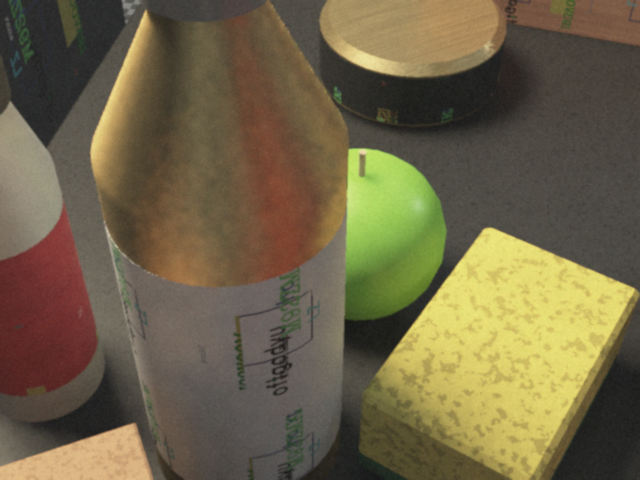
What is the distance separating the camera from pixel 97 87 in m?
0.455

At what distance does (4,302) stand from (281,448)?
91 millimetres

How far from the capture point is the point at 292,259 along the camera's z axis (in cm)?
22.3

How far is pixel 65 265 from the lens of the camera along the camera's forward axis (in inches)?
11.44

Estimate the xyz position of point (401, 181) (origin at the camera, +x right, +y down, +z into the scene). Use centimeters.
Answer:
(2.8, -2.0, 32.7)

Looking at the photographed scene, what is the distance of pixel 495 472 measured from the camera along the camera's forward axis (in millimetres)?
271

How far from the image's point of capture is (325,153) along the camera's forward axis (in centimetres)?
21.7

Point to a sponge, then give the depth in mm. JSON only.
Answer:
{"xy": [495, 368], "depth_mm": 293}

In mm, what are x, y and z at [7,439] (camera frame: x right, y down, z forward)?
(-104, 66, 320)

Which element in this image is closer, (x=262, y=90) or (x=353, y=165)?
(x=262, y=90)

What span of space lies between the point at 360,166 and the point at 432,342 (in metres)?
0.065

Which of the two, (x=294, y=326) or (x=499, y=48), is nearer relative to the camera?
(x=294, y=326)

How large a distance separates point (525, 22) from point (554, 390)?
0.257m

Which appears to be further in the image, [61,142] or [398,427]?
[61,142]

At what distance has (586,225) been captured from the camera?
1.282 feet

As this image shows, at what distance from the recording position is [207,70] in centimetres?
19.6

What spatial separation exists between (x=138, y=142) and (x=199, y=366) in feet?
0.215

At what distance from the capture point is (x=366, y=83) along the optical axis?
1.375 feet
